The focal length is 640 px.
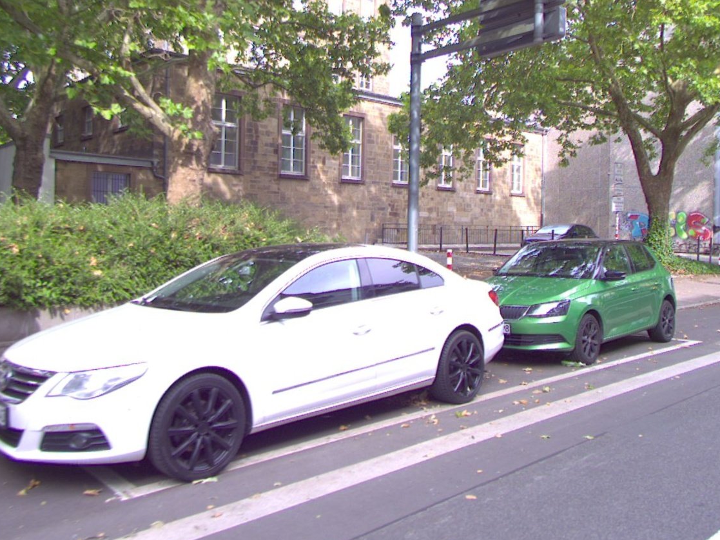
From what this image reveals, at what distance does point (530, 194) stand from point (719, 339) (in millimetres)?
33281

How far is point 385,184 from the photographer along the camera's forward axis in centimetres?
3250

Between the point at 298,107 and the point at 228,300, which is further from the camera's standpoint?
the point at 298,107

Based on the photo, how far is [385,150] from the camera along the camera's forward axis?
32.4m

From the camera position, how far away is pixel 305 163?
29050mm

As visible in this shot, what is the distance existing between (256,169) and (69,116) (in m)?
11.0

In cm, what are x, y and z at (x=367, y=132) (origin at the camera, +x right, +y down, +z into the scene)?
(32, -655, 3136)

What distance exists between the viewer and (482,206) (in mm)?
38142

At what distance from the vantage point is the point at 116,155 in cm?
2277

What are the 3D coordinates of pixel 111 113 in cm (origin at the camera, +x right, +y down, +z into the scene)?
(-338, -204, 841)

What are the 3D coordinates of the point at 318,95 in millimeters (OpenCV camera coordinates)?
(-1417, -5568, 20856)

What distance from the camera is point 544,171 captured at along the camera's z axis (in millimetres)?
42528

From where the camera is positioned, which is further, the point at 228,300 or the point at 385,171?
the point at 385,171

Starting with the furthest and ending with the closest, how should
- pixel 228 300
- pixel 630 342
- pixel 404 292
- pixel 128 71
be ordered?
1. pixel 630 342
2. pixel 128 71
3. pixel 404 292
4. pixel 228 300

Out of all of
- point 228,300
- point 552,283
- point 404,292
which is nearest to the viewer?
point 228,300

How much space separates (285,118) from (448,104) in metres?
7.66

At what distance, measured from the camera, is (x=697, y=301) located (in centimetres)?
1490

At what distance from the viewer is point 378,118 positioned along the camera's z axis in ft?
105

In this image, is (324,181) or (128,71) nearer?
(128,71)

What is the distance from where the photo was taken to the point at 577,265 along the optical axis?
31.8 feet

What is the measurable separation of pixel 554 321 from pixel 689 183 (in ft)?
111

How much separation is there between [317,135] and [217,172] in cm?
560

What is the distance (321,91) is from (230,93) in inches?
274
